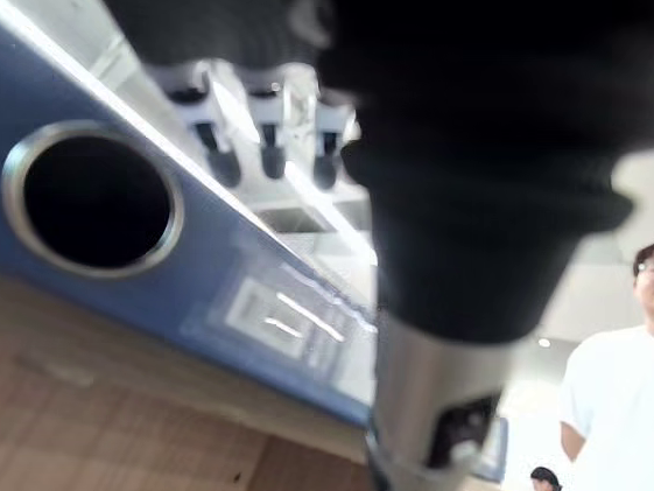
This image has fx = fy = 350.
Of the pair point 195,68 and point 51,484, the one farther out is point 51,484.
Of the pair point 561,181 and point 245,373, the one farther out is point 245,373.
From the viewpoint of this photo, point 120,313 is 0.076 m away.
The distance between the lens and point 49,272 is 0.070 m.
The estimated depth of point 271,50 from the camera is 0.069 m.
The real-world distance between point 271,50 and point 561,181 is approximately 0.055 m.
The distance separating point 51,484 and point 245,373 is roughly 0.442 m.
